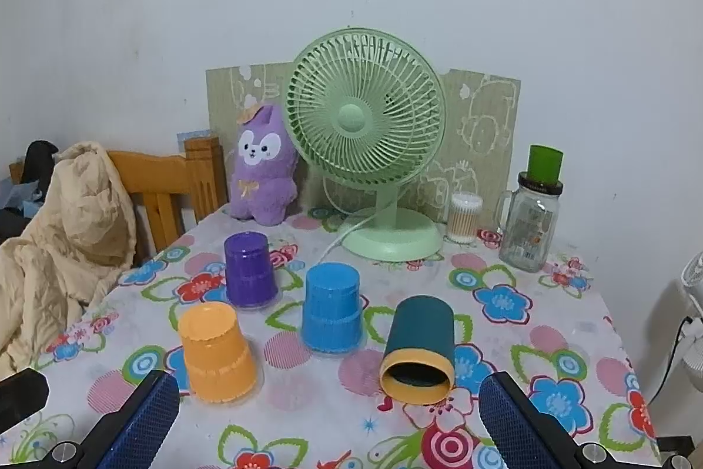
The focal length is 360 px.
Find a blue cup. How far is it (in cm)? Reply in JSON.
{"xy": [332, 329], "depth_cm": 35.0}
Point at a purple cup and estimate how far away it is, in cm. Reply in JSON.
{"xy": [250, 278], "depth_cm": 41.8}
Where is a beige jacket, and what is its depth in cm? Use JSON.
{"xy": [74, 249], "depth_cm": 71.9}
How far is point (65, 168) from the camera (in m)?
0.65
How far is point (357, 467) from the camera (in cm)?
25.9
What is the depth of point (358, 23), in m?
0.52
